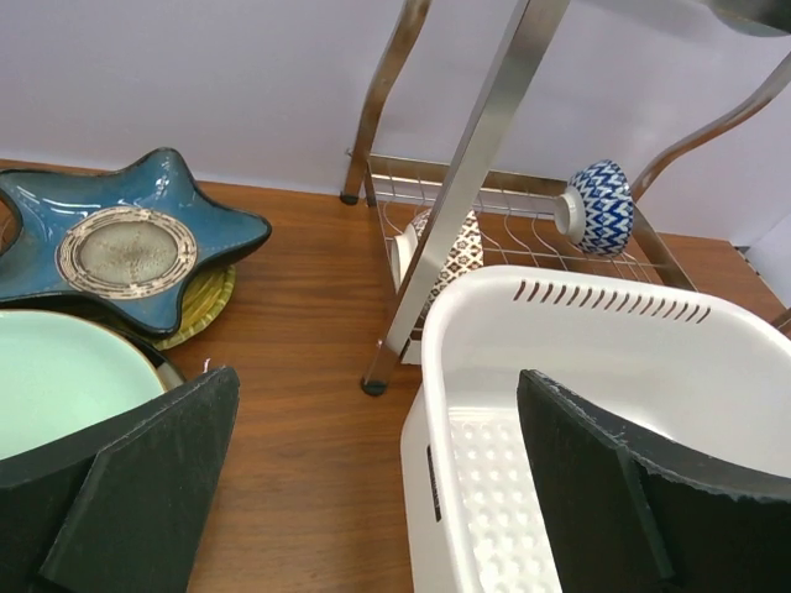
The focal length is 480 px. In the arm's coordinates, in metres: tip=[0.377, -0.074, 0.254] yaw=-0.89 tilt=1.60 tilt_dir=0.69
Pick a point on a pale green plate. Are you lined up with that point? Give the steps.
Pale green plate: pixel (72, 376)
Spot straight below the gripper: (294, 576)
Error right in the image ≈ -0.153 m
Error up in the image ≈ 0.080 m
Image right, in the arm's axes = (cos(yaw), sin(yaw)) = (cos(-0.89), sin(-0.89)) = (0.629, -0.777)
Image up, in the arm's axes = (-sin(yaw), cos(yaw)) = (0.777, 0.629)
Move = error right × image right + error up × image up = -0.153 × (0.629, -0.777) + 0.080 × (0.777, 0.629) = (-0.034, 0.169) m
New position = tip + move = (0.377, -0.074) + (-0.034, 0.169) = (0.343, 0.095) m
Length of the move = √((-0.034)² + 0.169²) = 0.172 m
Lined up (within 0.02 m)? 0.172 ≥ 0.02, so no
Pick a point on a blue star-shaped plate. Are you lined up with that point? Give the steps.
Blue star-shaped plate: pixel (119, 240)
Spot straight below the gripper: (294, 576)
Error right in the image ≈ -0.188 m
Error up in the image ≈ 0.233 m
Image right, in the arm's axes = (cos(yaw), sin(yaw)) = (cos(-0.89), sin(-0.89)) = (0.629, -0.777)
Image up, in the arm's axes = (-sin(yaw), cos(yaw)) = (0.777, 0.629)
Move = error right × image right + error up × image up = -0.188 × (0.629, -0.777) + 0.233 × (0.777, 0.629) = (0.063, 0.293) m
New position = tip + move = (0.377, -0.074) + (0.063, 0.293) = (0.440, 0.219) m
Length of the move = √(0.063² + 0.293²) = 0.300 m
Lined up (within 0.02 m)? 0.300 ≥ 0.02, so no
